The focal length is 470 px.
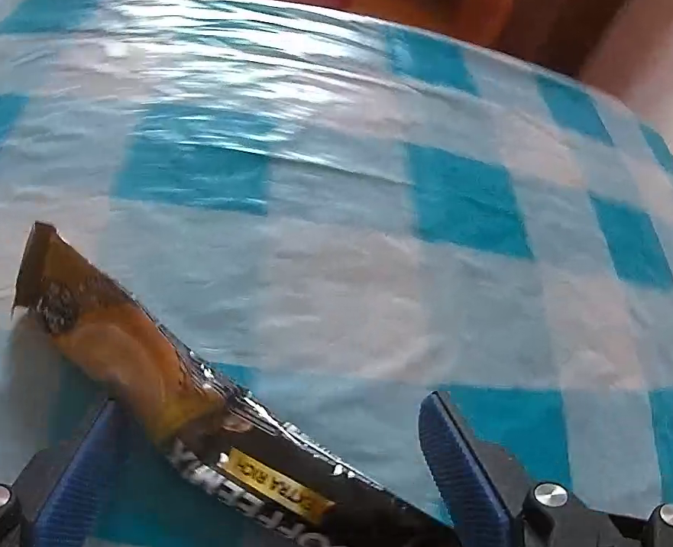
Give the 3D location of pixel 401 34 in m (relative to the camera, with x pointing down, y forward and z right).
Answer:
(-0.151, 0.270, 0.045)

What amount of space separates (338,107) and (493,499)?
0.595 ft

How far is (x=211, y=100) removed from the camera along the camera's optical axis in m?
0.193

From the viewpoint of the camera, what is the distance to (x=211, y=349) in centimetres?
13.5

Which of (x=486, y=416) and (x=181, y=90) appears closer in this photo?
(x=486, y=416)

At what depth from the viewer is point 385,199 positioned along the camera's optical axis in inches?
7.37

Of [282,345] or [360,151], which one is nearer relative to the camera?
[282,345]

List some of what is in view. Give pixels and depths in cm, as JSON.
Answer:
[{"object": "checked plastic tablecloth", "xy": [471, 208], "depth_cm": 19.9}]

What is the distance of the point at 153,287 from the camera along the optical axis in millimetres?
141

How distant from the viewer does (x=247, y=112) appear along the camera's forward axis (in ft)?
0.638

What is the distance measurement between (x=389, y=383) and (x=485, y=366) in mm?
39

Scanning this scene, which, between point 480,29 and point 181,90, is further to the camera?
point 480,29

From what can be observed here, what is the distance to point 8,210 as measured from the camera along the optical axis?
139mm

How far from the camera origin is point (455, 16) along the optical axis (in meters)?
1.673

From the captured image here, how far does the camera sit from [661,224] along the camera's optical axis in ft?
0.816

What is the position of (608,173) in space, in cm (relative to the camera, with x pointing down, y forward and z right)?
(-6.2, 25.6, 17.4)

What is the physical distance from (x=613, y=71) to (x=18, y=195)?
140.2 cm

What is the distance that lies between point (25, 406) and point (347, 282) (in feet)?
0.366
